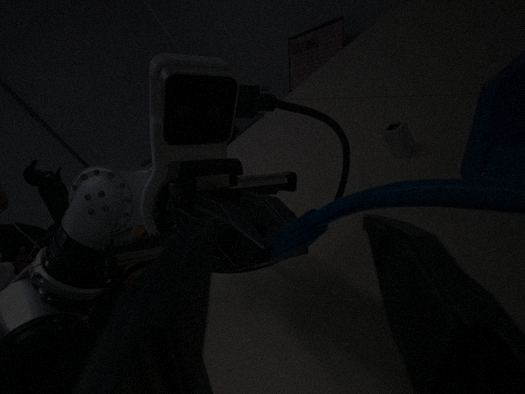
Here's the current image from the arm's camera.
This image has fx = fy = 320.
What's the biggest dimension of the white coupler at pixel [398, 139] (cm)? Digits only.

3.9

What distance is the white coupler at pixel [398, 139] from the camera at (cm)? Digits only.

31.0

